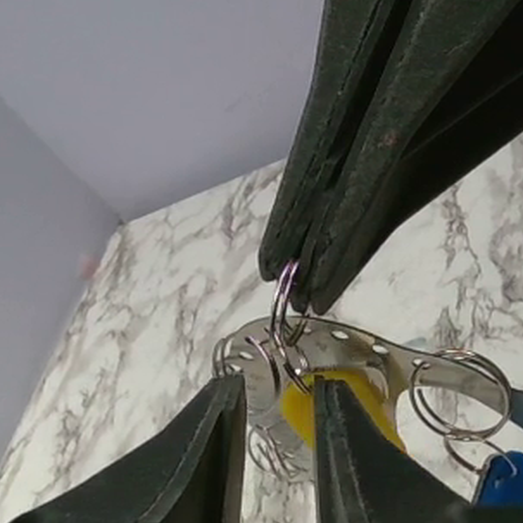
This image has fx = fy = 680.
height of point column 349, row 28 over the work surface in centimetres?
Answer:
about 31.4 centimetres
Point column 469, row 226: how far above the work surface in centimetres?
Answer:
about 0.0 centimetres
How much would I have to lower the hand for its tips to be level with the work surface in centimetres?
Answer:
about 26.3 centimetres
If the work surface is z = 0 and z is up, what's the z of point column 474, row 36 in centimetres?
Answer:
about 30.5 centimetres
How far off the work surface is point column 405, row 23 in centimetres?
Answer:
about 31.0 centimetres
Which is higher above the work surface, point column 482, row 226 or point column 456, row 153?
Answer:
point column 456, row 153
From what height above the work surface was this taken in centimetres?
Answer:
about 36.1 centimetres
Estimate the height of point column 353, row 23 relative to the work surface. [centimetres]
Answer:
about 31.4 centimetres
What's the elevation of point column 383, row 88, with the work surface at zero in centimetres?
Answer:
about 30.3 centimetres
